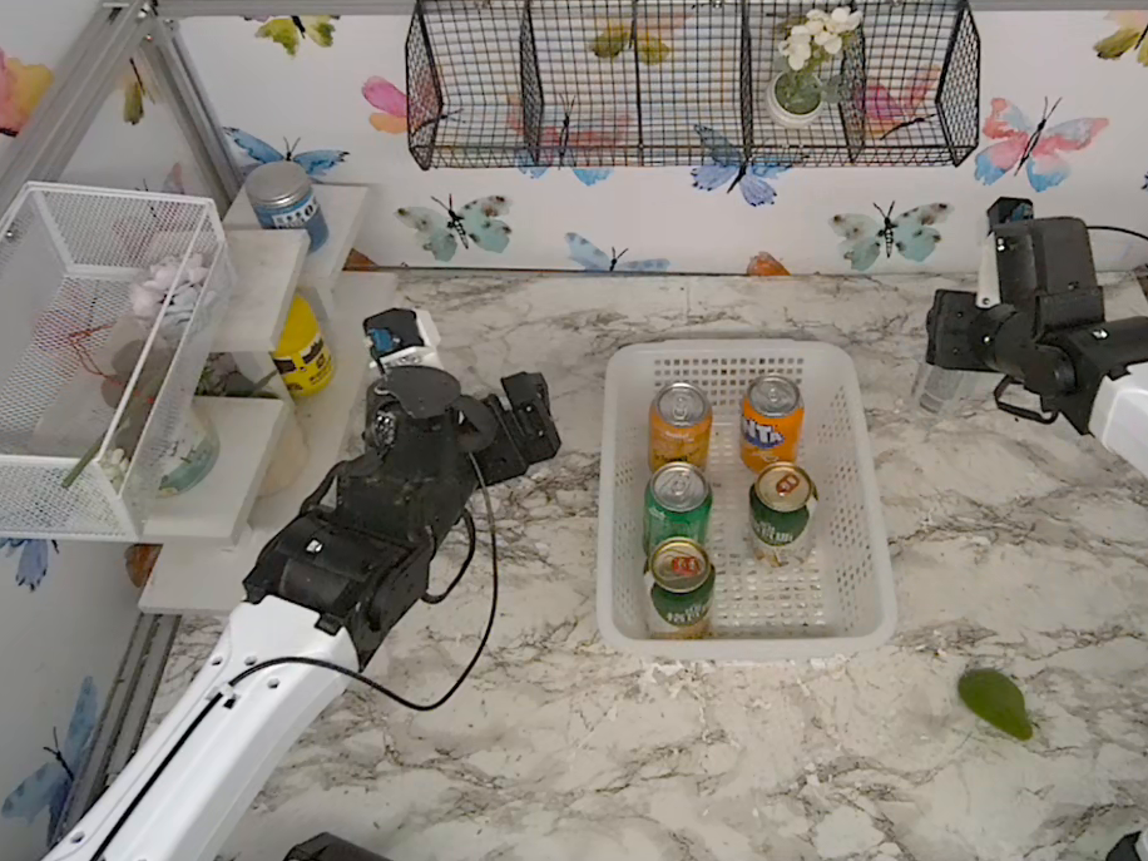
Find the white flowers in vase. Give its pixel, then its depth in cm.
(795, 94), 97.4 cm
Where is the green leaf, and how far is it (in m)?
(989, 689), 0.878 m
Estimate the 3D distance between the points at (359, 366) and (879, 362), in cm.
62.2
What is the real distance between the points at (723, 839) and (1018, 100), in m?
0.833
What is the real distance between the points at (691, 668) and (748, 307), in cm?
47.8
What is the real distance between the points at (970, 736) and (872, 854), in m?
0.141
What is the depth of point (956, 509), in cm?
101.2
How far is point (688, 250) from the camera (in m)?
1.227
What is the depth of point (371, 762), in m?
0.851
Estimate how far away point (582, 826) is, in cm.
81.6
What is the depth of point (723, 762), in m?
0.851
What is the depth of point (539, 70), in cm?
100.7
